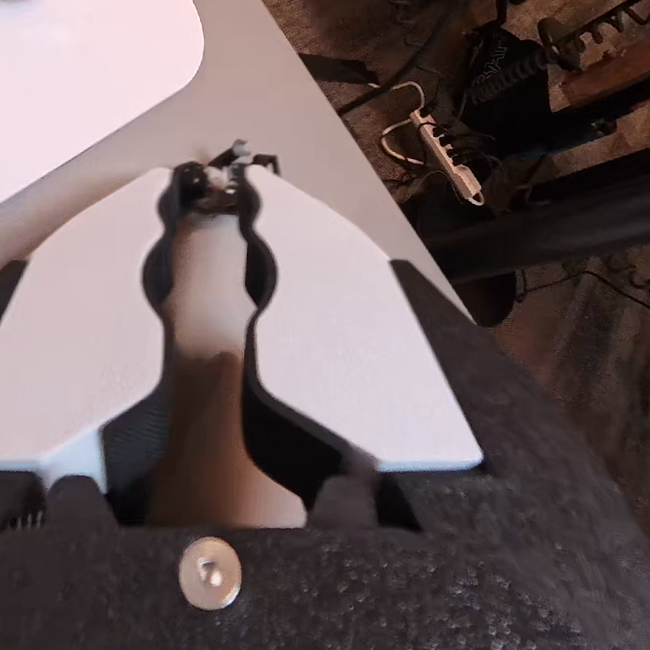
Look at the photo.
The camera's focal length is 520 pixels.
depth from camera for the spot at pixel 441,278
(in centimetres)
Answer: 22.7 cm.
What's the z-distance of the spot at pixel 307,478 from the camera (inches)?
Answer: 3.1 in.
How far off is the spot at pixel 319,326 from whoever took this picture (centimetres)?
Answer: 8.5 cm.
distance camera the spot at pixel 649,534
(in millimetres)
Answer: 1865 mm.
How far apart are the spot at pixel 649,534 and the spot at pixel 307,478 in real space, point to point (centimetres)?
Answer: 204.7 cm.
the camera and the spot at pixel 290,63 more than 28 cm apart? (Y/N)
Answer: N.
